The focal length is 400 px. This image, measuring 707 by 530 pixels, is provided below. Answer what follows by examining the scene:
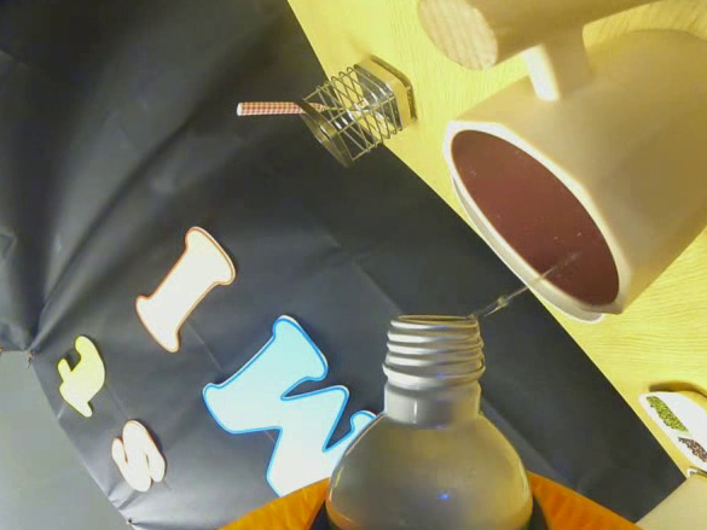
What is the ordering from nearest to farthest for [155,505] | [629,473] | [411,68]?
[411,68]
[629,473]
[155,505]

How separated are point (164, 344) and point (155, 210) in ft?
1.130

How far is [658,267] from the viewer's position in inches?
3.20

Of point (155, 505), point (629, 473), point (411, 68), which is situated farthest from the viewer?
point (155, 505)

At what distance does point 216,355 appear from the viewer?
2.385ft

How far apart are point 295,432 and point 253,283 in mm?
320

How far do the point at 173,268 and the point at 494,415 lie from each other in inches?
28.05

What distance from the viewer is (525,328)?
56.8 cm

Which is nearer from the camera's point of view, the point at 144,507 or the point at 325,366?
the point at 325,366

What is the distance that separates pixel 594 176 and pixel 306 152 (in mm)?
725

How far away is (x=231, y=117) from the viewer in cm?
78.4

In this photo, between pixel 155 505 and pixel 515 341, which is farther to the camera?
pixel 155 505

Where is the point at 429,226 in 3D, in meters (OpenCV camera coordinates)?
(0.122, -0.075, 0.642)

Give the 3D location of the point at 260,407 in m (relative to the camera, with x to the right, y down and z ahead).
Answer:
(-0.181, 0.290, 0.673)

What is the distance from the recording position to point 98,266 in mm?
876

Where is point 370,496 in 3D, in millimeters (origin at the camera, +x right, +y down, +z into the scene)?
(2, 69, 88)

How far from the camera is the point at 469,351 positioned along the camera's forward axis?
9.9 centimetres

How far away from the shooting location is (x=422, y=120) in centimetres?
42.2

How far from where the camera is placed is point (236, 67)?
0.704 meters

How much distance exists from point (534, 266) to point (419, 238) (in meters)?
0.515

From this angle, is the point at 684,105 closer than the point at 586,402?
Yes

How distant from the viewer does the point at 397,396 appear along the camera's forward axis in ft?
0.331

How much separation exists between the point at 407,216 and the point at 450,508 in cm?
60.4
